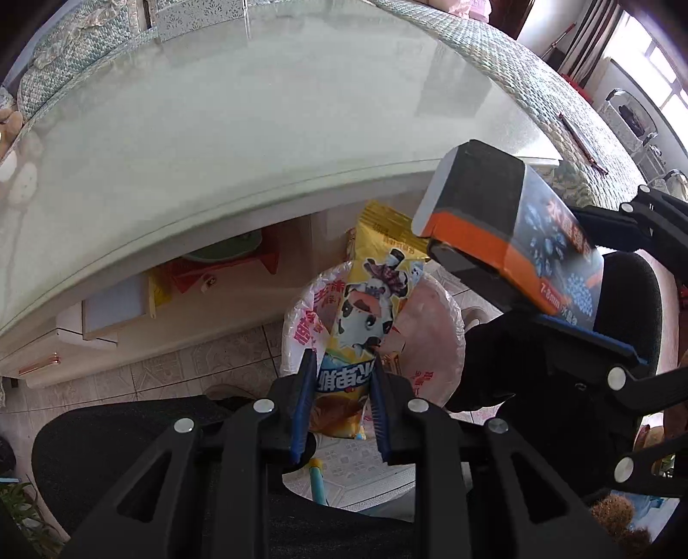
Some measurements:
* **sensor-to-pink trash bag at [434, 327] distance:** 40.0 cm
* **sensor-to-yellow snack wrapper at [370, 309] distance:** 10.4 cm
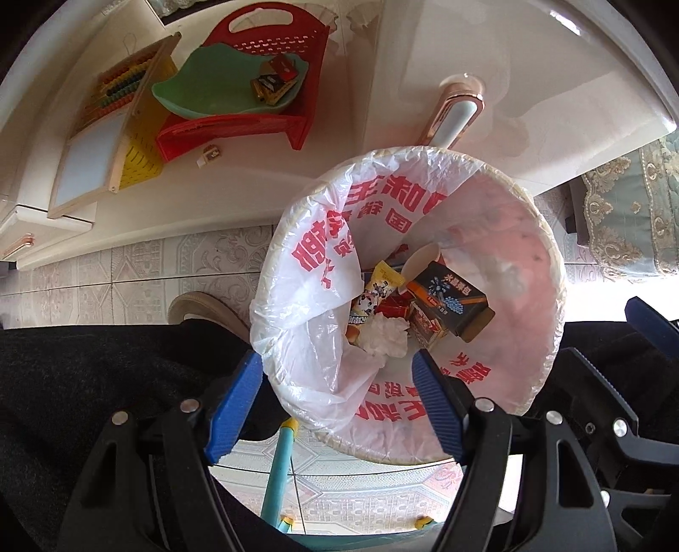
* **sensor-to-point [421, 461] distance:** 16.4 cm
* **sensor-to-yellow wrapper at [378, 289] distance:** 30.0 cm
